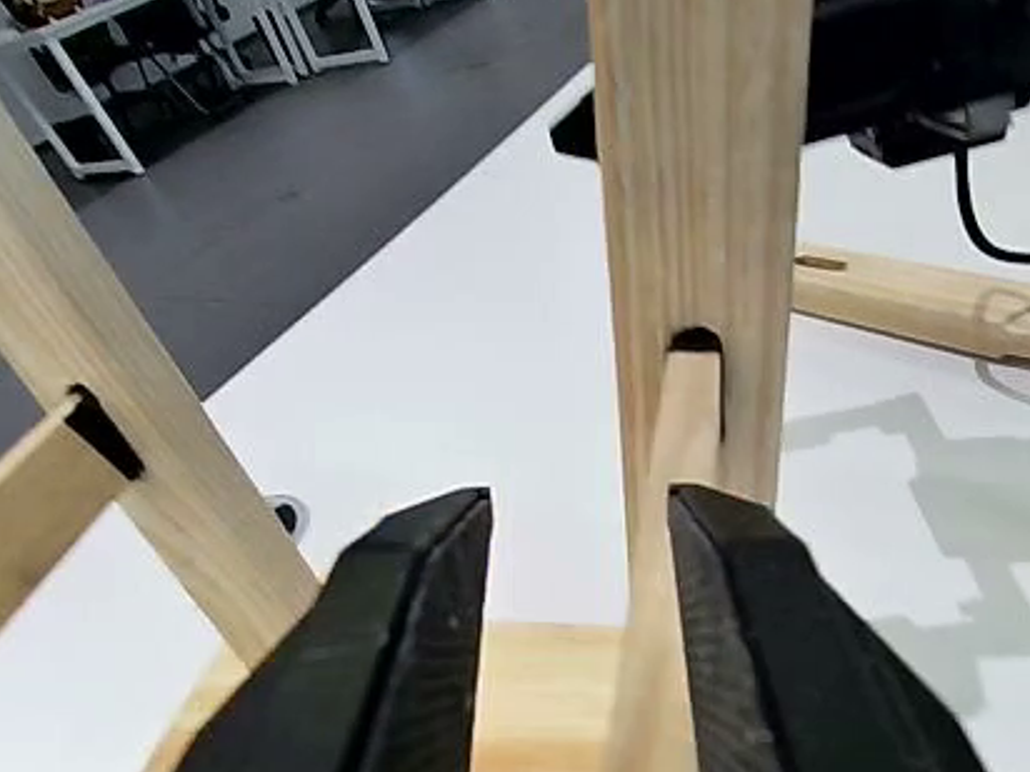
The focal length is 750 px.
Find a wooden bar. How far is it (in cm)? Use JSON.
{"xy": [211, 505], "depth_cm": 22.0}
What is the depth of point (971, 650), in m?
0.249
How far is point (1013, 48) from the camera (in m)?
0.173
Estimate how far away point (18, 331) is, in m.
0.181
